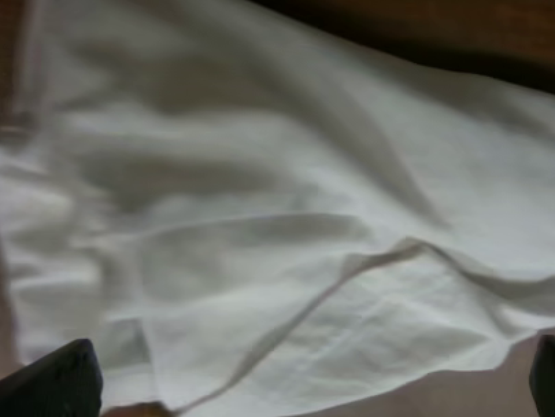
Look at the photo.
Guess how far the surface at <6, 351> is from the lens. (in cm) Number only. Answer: 19.8
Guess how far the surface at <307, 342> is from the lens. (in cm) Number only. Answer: 18.8
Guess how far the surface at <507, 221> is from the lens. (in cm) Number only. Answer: 16.8
